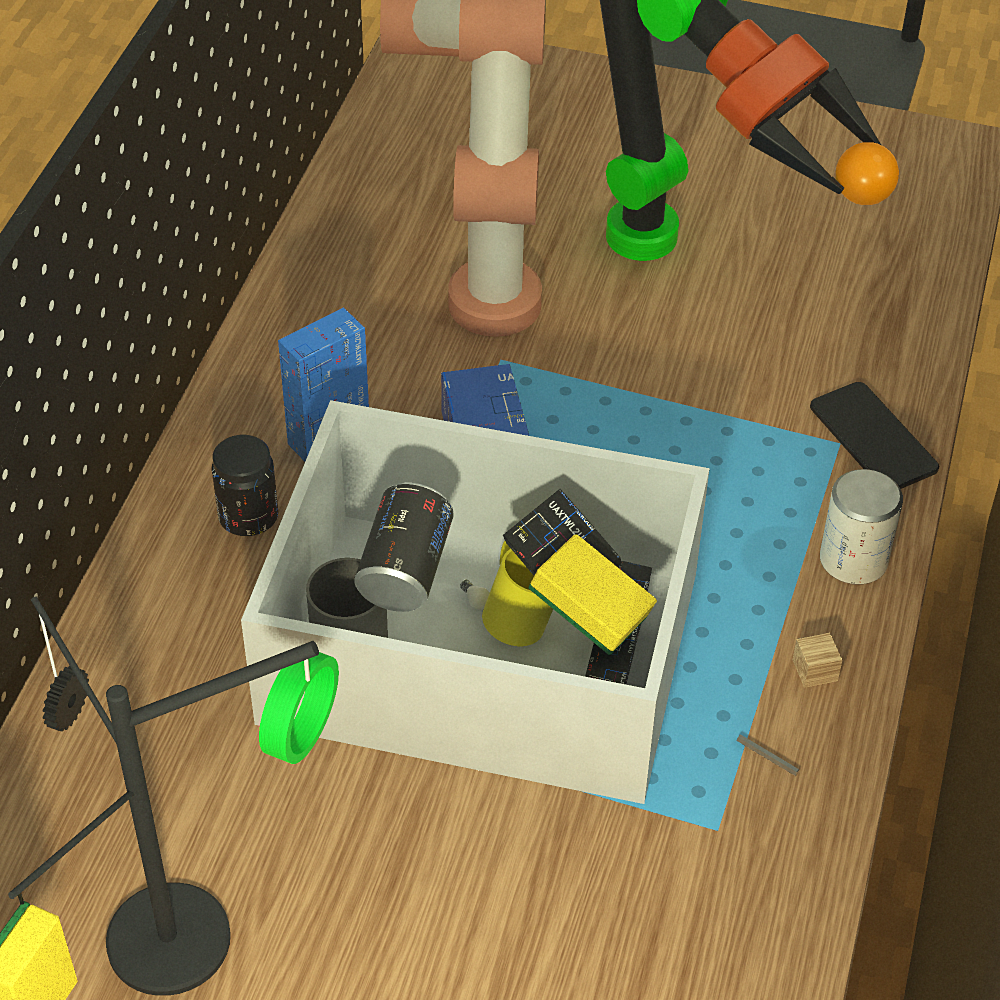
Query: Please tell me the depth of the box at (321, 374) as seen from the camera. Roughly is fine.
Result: The box at (321, 374) sits about 2.3 m away.
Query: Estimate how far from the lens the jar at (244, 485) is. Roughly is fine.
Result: 2.2 m from the camera.
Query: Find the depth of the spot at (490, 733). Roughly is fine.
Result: 2.0 m, roughly.
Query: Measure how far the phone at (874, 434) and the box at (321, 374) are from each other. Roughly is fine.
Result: Approximately 0.6 m.
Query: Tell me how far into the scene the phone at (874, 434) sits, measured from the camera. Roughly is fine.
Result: Maybe 2.4 m.
